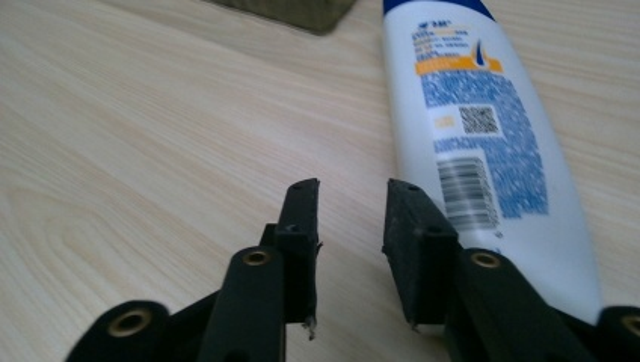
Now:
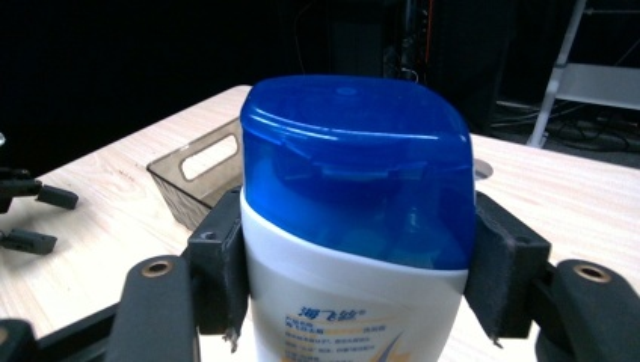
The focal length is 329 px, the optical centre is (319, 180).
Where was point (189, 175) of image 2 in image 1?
out of view
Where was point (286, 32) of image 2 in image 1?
out of view
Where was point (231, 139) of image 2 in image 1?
out of view
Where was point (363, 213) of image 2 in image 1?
moved
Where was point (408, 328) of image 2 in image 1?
moved
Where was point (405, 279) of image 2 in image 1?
moved
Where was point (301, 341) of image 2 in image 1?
moved
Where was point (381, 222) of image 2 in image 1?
moved
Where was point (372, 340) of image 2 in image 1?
moved
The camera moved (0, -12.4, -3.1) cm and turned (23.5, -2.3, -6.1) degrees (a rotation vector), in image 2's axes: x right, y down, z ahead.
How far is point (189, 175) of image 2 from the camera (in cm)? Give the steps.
Same point in image 1: out of view, so can't triangulate
Depth by eye ~ 46.8 cm
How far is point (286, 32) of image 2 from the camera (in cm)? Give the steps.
Same point in image 1: out of view, so can't triangulate
Depth by eye ~ 125.1 cm
